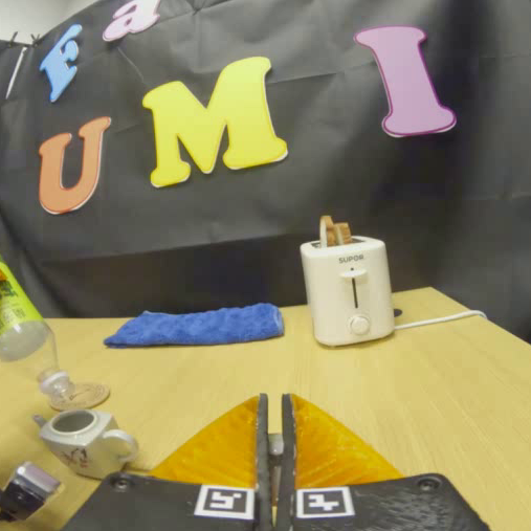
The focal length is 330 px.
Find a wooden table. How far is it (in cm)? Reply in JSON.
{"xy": [496, 399], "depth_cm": 24.5}
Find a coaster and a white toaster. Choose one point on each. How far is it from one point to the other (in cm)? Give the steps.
Coaster: at (80, 394), depth ≈ 35.9 cm
White toaster: at (349, 289), depth ≈ 46.7 cm
Difference across the image ≈ 40.9 cm
Depth difference = 46.7 - 35.9 = 10.8 cm
Distance = sqrt(difference across the image^2 + depth difference^2) = sqrt(40.9^2 + 10.8^2) = 42.3 cm
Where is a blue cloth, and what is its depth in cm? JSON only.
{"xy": [196, 324], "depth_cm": 63.4}
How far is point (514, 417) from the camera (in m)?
0.207
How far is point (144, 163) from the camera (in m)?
0.802
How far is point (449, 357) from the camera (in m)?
0.365
